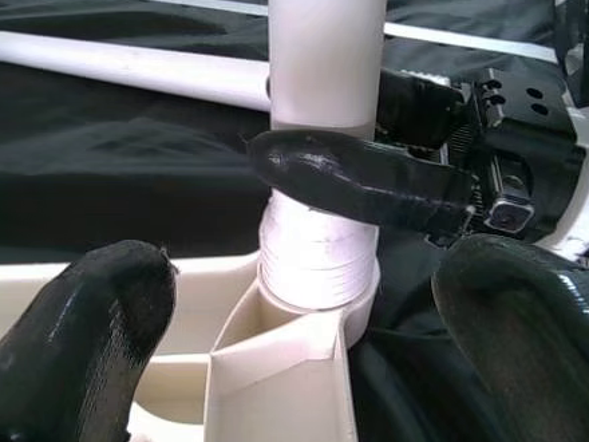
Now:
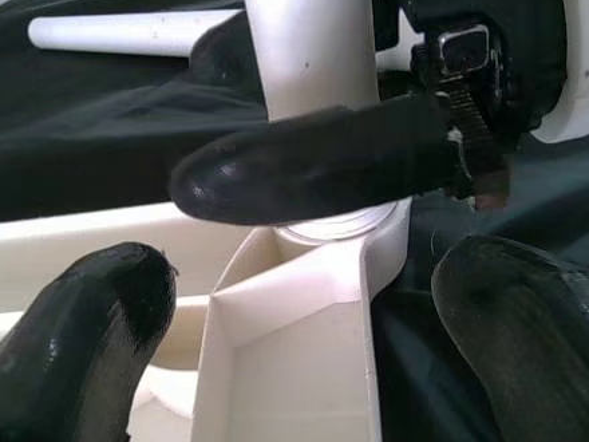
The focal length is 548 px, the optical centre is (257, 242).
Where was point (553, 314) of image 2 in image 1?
on the gripper
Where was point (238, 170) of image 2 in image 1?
moved
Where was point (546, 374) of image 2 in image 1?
on the gripper
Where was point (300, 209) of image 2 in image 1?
moved
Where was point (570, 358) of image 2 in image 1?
on the gripper
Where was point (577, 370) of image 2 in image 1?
on the gripper
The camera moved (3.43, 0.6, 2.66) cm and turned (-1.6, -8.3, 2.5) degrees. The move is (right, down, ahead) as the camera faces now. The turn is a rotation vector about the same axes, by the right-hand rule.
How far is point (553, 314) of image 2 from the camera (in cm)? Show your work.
In image 1: it moves with the camera, so can't triangulate
Estimated depth ≈ 6.8 cm
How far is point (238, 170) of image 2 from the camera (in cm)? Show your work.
In image 1: it moved, so can't triangulate
Estimated depth ≈ 12.4 cm
